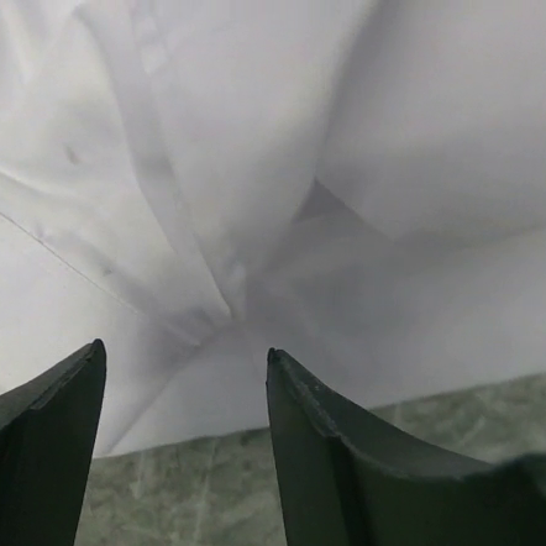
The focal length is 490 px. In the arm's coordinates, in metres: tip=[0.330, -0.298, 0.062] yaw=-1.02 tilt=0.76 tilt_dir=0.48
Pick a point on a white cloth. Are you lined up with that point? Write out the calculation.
White cloth: at (350, 184)
Spot straight below the gripper: (183, 331)
Offset right in the image: about 0.063 m
Offset up in the image: about 0.057 m
Image right, in the arm's axes = (cos(yaw), sin(yaw)) = (cos(-1.02), sin(-1.02)) = (0.523, -0.852)
Image up, in the arm's axes = (-sin(yaw), cos(yaw)) = (0.852, 0.523)
Move = offset right * image right + offset up * image up = 0.063 * (0.523, -0.852) + 0.057 * (0.852, 0.523) = (0.082, -0.024) m
Target = tip + move = (0.330, -0.298) + (0.082, -0.024) = (0.412, -0.322) m
Distance to move = sqrt(0.082^2 + (-0.024)^2) = 0.085 m
Lined up (within 0.02 m)? 0.085 >= 0.02, so no
